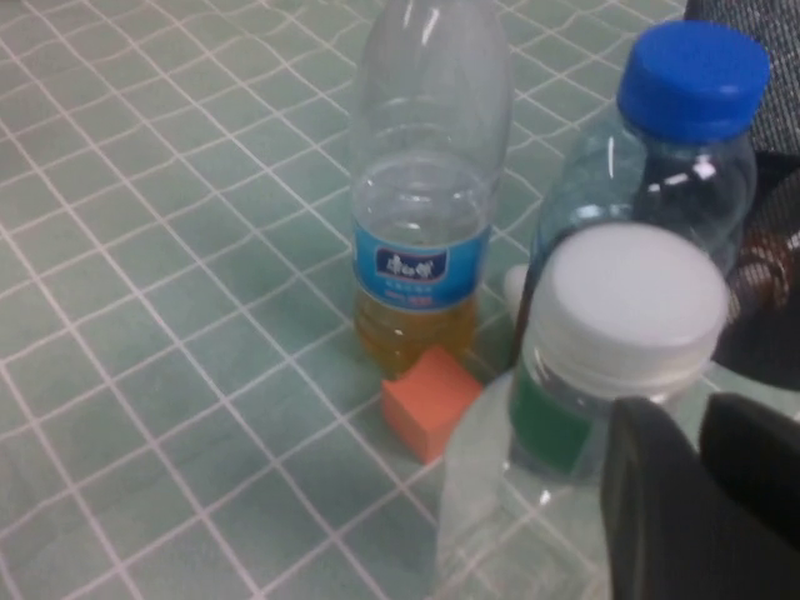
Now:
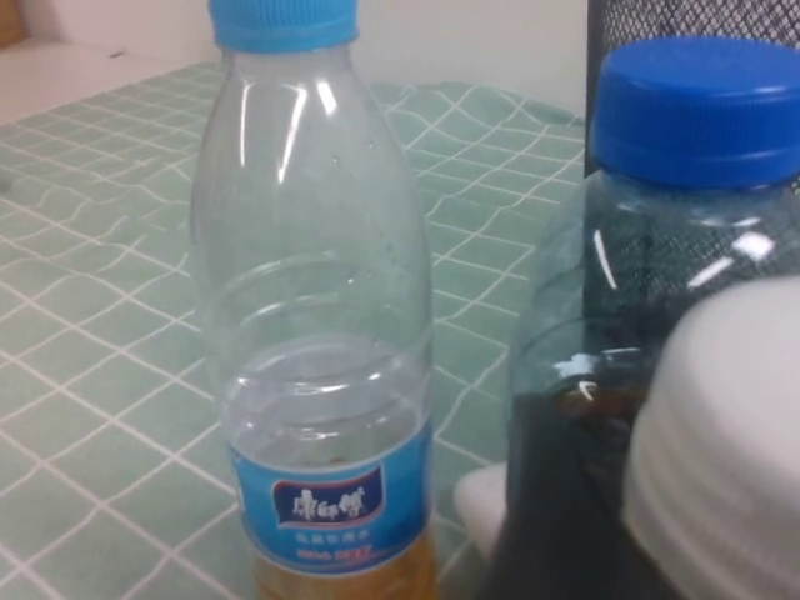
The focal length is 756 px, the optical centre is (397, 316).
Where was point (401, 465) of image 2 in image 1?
[461, 253]
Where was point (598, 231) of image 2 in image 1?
[612, 141]
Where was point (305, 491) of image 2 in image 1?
[396, 256]
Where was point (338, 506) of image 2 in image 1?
[415, 269]
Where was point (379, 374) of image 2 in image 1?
[459, 195]
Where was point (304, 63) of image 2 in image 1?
out of view
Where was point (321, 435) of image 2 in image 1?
[413, 225]
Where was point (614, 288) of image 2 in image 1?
[612, 177]
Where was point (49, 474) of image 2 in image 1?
[220, 201]
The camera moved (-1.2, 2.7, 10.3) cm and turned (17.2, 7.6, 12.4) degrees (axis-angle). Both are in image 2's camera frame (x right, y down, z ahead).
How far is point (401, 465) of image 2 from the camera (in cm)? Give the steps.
In image 1: (461, 253)
Lens distortion: small
Corrected for the turn = (461, 253) rotated by (-17.2, -7.6, -12.4) degrees = (371, 480)
Shift in x = 371 - 401 = -30 px
Pixels from centre = 371 - 397 = -26 px
Depth = (focal length · move right - pixels from centre · move ahead) / shift = (756 · (-1.2) - (-26) · 10.3) / (-30) = (-907.2 - (-267.8)) / (-30) = -639.4 / (-30) = 21.3 cm
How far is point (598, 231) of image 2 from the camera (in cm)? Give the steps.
In image 1: (612, 141)
Lens distortion: small
Corrected for the turn = (612, 141) rotated by (-17.2, -7.6, -12.4) degrees = (486, 342)
Shift in x = 486 - 598 = -112 px
Pixels from centre = 486 - 397 = 89 px
Depth = (focal length · move right - pixels from centre · move ahead) / shift = (756 · (-1.2) - 89 · 10.3) / (-112) = (-907.2 - 916.7) / (-112) = -1823.9 / (-112) = 16.3 cm
